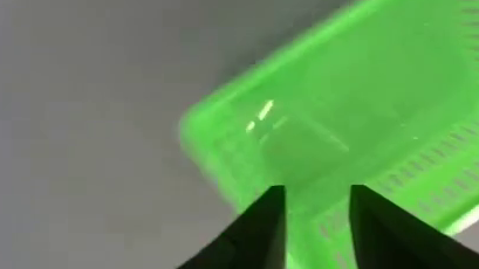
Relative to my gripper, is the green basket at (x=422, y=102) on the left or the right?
right

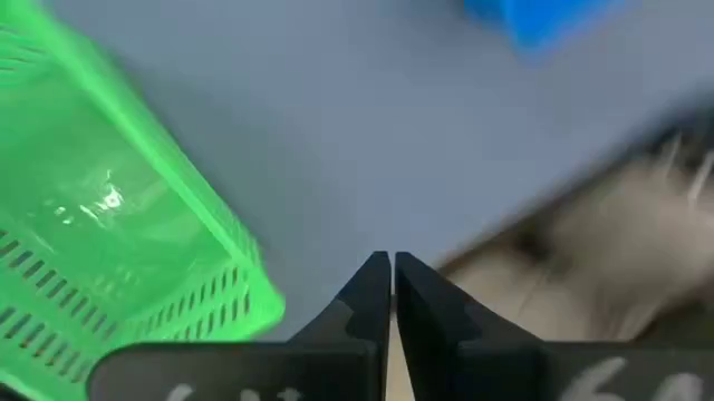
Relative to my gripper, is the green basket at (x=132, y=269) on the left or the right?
left

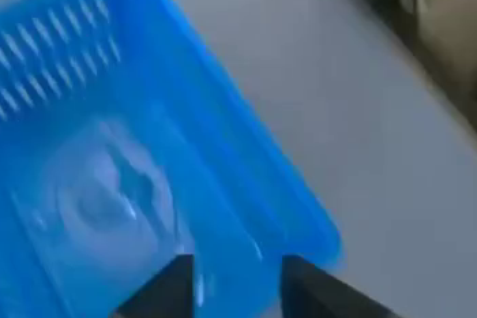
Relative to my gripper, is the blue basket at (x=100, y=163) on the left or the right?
left

